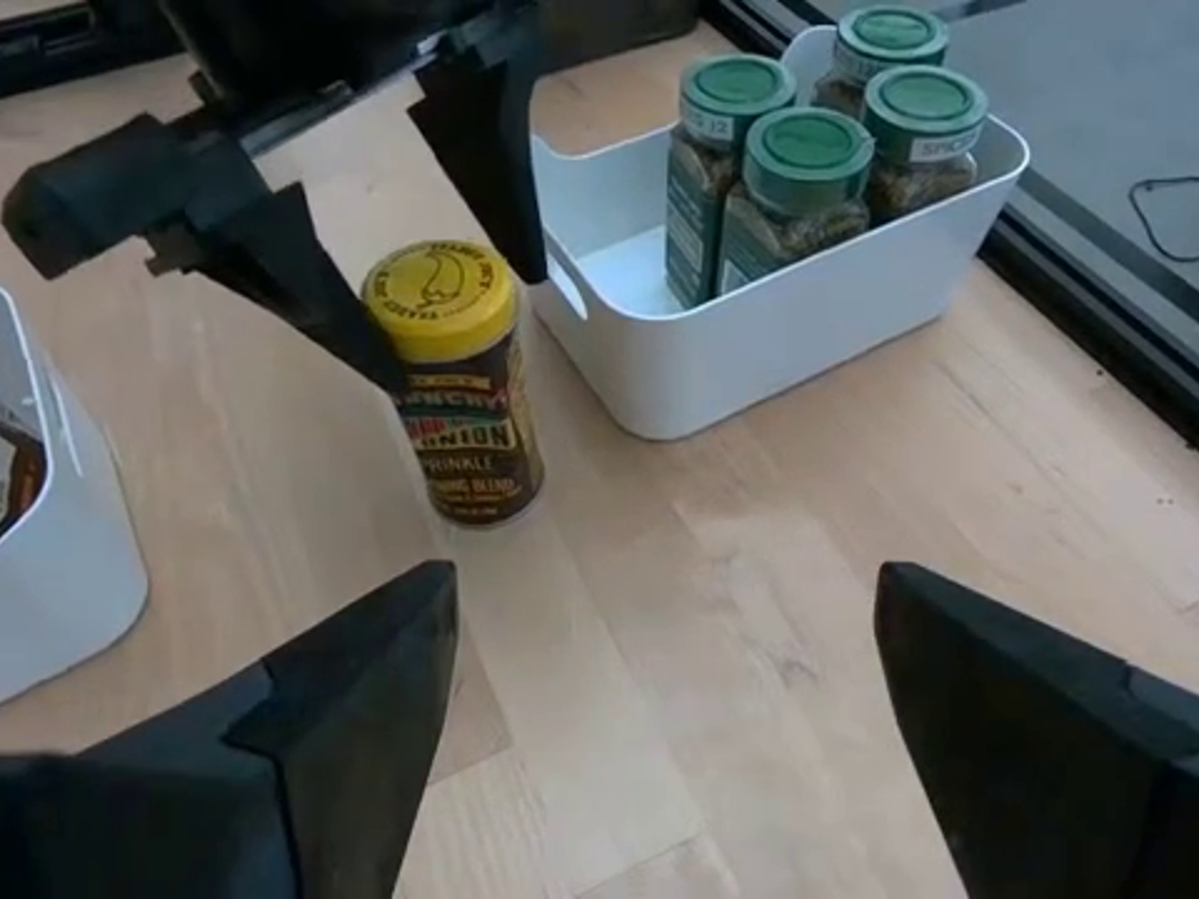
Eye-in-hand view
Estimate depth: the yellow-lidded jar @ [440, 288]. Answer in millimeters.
Looks like 252 mm.
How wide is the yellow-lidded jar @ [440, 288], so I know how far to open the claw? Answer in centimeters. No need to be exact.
Probably around 4 cm.
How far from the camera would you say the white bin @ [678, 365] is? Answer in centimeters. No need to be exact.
Close to 30 cm.
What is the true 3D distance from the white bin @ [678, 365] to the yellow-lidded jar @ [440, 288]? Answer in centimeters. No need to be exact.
10 cm
